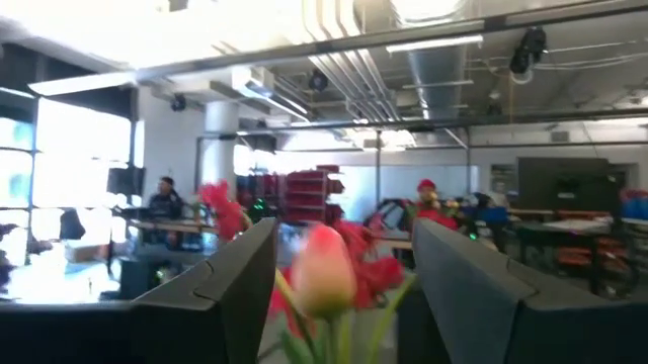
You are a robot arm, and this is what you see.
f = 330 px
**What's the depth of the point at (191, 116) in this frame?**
About 4.847 meters from the camera.

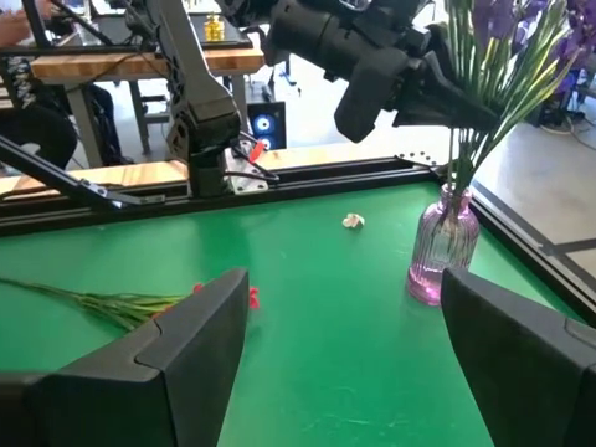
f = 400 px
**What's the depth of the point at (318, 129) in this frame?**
About 2.955 meters from the camera.

